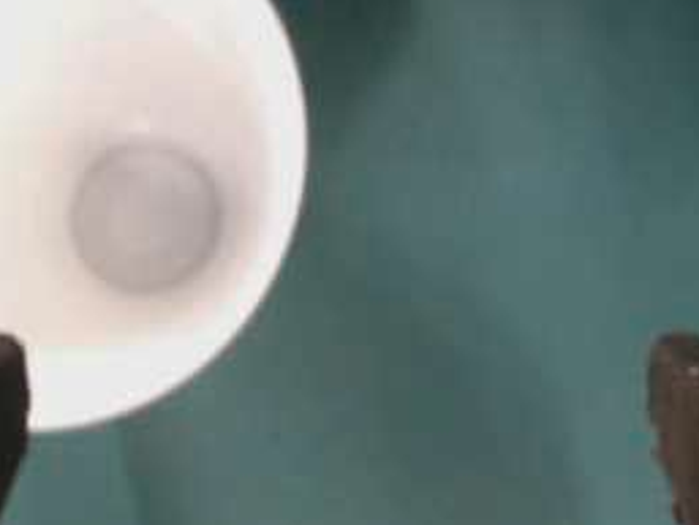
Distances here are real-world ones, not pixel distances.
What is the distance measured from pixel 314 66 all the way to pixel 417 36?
0.02m

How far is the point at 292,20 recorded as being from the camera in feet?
1.09

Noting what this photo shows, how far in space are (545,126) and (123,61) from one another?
0.262 ft

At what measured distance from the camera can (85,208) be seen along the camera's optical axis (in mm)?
327

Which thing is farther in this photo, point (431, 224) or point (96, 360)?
point (431, 224)

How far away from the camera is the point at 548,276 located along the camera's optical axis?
0.32 m

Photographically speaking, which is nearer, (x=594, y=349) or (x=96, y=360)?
(x=96, y=360)

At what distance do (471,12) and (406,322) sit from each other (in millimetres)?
61

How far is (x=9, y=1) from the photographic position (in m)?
0.28

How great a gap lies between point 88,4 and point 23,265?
0.05 metres

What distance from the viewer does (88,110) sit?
1.033ft

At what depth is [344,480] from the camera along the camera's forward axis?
31.8cm

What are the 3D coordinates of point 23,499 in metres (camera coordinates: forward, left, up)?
(0.323, 0.062, -0.045)

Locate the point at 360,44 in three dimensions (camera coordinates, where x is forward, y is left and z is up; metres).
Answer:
(0.330, -0.002, 0.041)

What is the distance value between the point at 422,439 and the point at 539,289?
1.40 inches

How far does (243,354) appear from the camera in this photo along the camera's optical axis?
32.3 centimetres

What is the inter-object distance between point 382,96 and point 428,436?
6.5 centimetres

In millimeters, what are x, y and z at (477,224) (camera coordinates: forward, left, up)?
(323, -24, 7)

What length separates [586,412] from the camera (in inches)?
12.43

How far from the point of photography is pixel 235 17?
0.27 metres
